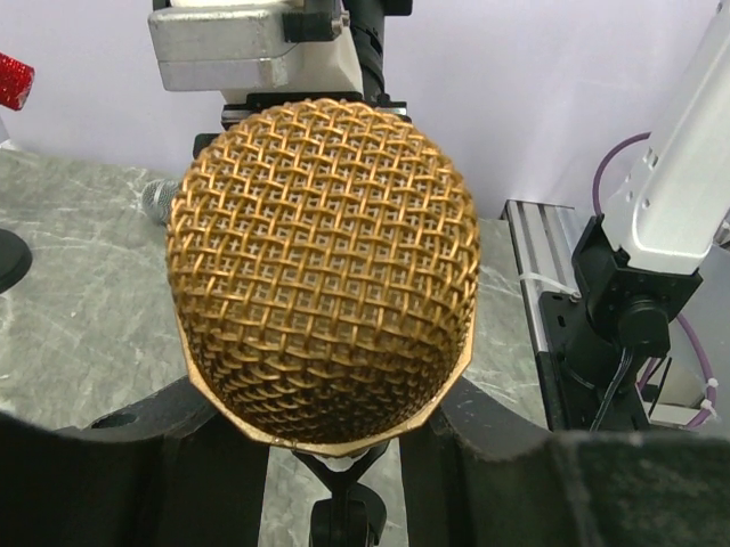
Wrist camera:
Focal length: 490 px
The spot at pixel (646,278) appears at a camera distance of 34.5 centimetres.
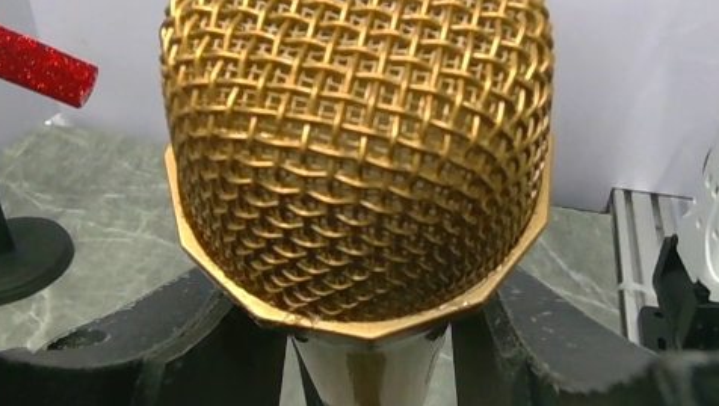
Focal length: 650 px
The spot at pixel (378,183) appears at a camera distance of 6.7 centimetres.
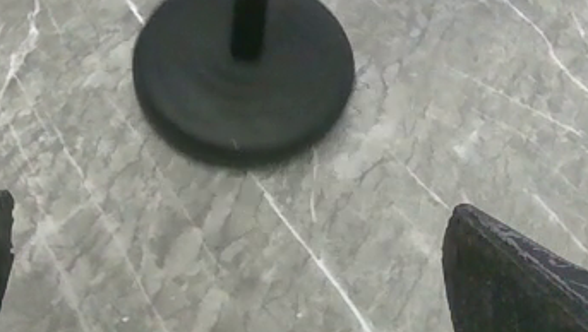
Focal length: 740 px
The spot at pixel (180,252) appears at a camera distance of 33.8 centimetres.
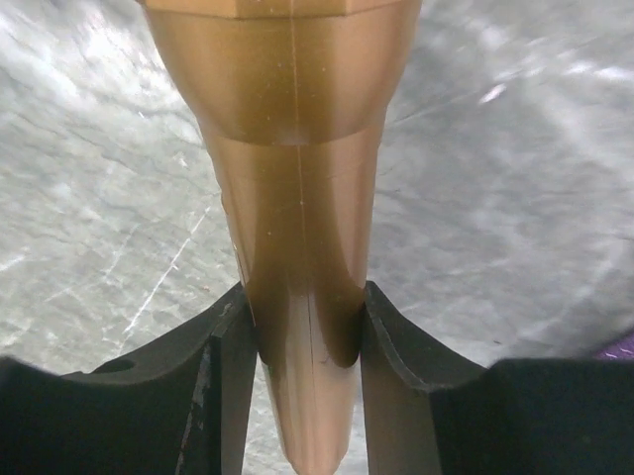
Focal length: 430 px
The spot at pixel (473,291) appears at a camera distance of 20.4 centimetres.
